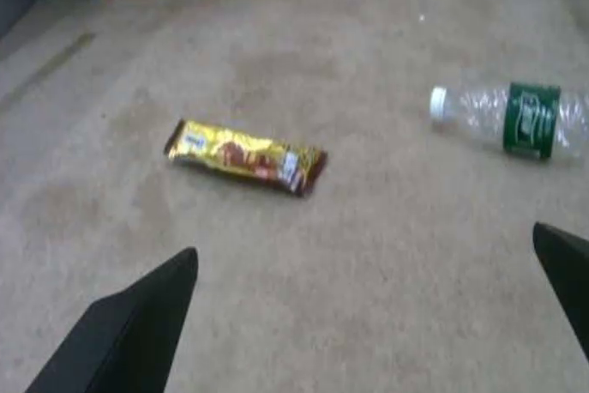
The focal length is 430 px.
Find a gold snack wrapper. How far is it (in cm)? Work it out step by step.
Pixel: (283, 165)
Endpoints: (239, 175), (250, 135)
Size in the image = √((250 − 239)² + (175 − 135)²) = 41 px
Physical size ≈ 5.2 cm
Distance from the camera = focal length × physical size ÷ size in the image = 430 × 5.2 ÷ 41 = 54.5 cm
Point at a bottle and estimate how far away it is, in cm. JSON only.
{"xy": [543, 122], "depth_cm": 45.8}
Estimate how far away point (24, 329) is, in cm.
39.3
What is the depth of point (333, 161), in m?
0.521
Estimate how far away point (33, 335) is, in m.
0.386
